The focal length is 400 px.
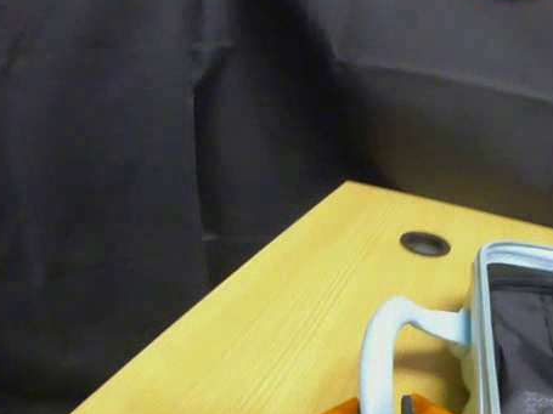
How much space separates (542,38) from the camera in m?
0.32

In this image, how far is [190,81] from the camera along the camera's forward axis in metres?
0.45

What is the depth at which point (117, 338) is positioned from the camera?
0.48 metres

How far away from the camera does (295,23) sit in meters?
0.44

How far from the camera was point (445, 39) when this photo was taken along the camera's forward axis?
380 mm

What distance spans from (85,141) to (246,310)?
0.963 feet

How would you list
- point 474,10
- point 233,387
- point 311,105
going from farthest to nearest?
point 311,105 > point 474,10 > point 233,387

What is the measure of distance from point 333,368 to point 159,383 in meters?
0.10

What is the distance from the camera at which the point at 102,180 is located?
1.383ft

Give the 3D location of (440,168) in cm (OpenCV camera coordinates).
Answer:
(20.1, -5.8, 44.5)

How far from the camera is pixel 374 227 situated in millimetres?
383

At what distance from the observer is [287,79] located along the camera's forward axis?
0.48 meters

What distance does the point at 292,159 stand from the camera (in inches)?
20.55

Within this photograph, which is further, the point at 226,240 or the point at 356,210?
the point at 226,240

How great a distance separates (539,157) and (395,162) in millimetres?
182

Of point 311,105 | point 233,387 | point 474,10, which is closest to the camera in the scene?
point 233,387

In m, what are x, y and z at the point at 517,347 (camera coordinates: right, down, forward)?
(0.123, 0.086, 0.161)

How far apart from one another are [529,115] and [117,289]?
1.847 feet

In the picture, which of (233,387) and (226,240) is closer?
(233,387)

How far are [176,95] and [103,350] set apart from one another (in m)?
0.38

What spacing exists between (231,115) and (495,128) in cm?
33.1

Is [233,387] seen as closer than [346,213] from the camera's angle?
Yes

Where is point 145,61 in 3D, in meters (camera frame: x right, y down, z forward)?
(-0.164, -0.188, 0.402)
